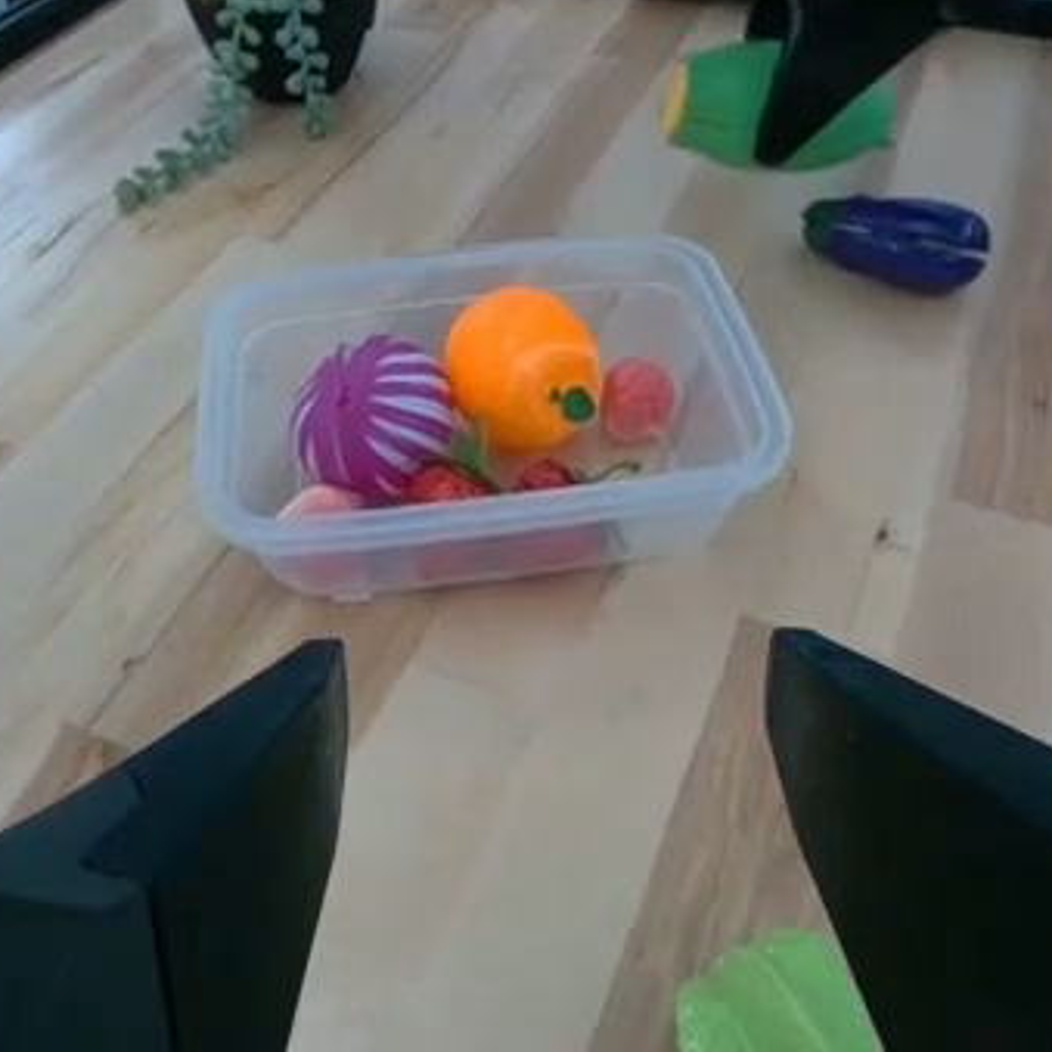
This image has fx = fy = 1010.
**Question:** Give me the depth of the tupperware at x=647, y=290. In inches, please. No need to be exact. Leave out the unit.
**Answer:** 14

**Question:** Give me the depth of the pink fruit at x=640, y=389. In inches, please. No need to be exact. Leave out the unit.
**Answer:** 14

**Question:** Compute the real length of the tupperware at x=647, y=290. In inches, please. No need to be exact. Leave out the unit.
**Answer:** 7

